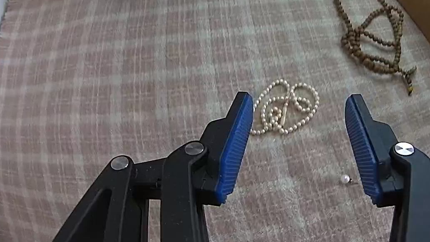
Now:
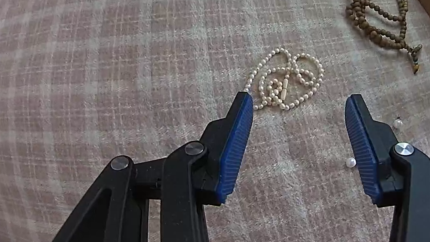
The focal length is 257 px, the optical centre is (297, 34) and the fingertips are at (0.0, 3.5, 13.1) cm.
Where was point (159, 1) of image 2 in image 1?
[172, 41]
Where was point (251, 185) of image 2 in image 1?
[254, 199]
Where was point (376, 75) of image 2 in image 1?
[370, 99]
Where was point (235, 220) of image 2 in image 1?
[241, 229]
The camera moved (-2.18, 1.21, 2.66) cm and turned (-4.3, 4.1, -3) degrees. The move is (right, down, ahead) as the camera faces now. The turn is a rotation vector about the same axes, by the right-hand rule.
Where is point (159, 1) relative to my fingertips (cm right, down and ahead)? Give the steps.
Match in image 1: (172, 41)
Lens distortion: too large to triangulate
Depth by eye ~ 20.7 cm
Right of the camera ~ -12.4 cm
Down from the camera ~ -3.0 cm
Offset = (right, down, depth) - fingertips = (-12.4, -3.0, 20.7) - (0.0, 3.5, 13.1) = (-12.4, -6.5, 7.6) cm
Is that point where the fingertips would close? no
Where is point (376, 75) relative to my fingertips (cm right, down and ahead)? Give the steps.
Match in image 1: (370, 99)
Lens distortion: small
With the camera's turn undone = (370, 99) rotated by (4.3, -4.1, 3) degrees = (347, 81)
Shift in x = 347 - 376 = -29 px
Pixels from centre = 347 - 297 = 50 px
Depth = (focal length * move right - pixels from centre * move ahead) / shift = (257 * (-2.18) - 50 * 2.66) / (-29) = (-560.26 - 133) / (-29) = -693.26 / (-29) = 23.9 cm
Right of the camera ~ 7.7 cm
Down from the camera ~ 4.0 cm
Offset = (right, down, depth) - fingertips = (7.7, 4.0, 23.9) - (0.0, 3.5, 13.1) = (7.7, 0.5, 10.8) cm
Is that point where the fingertips would close? no
